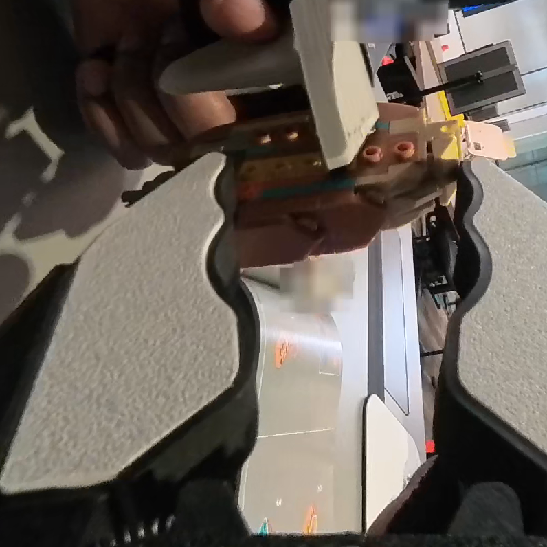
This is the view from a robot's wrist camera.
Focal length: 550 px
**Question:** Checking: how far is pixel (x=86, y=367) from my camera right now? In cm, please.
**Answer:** Approx. 8.1 centimetres.

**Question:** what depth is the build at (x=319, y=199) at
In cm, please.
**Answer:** Approx. 13.6 centimetres.

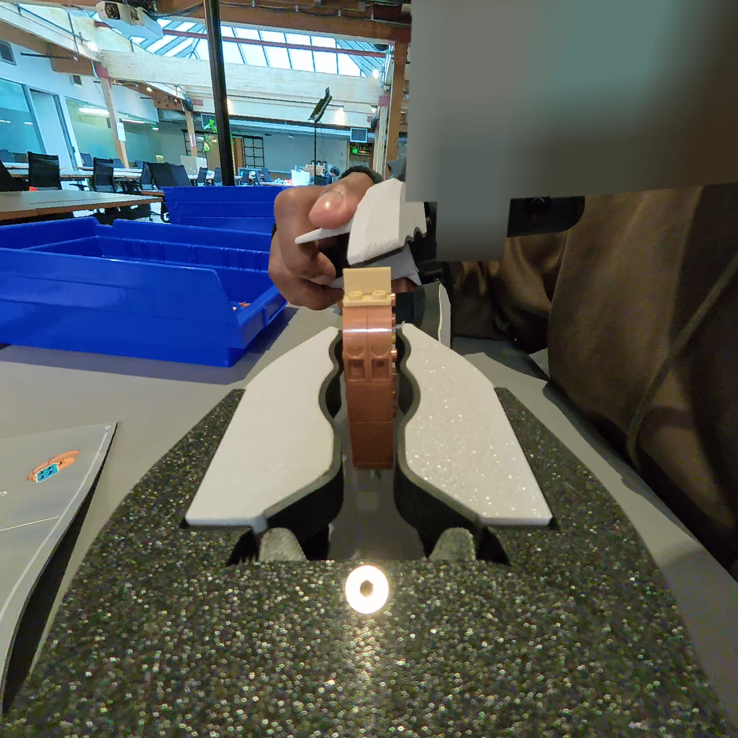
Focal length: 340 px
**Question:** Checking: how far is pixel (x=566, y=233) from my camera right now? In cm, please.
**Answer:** Approx. 33.1 centimetres.

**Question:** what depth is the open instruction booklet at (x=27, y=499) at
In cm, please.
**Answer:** Approx. 19.4 centimetres.

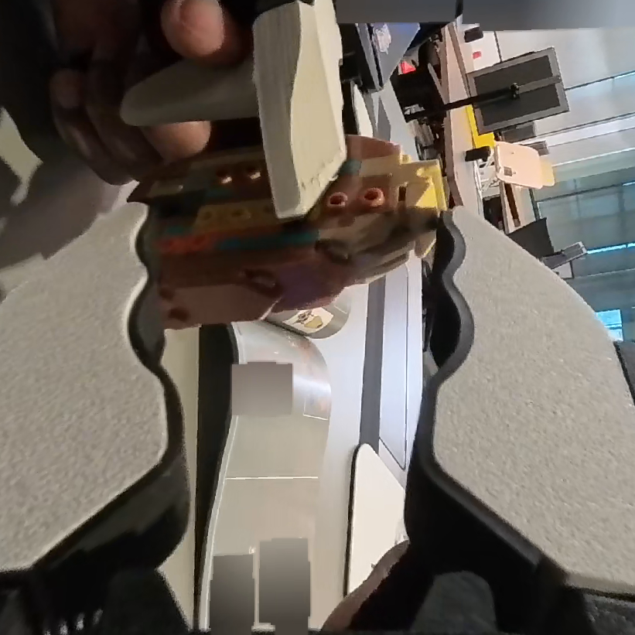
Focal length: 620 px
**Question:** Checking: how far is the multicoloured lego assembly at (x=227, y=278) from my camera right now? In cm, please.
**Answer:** Approx. 13.9 centimetres.

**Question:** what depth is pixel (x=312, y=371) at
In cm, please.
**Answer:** Approx. 39.6 centimetres.

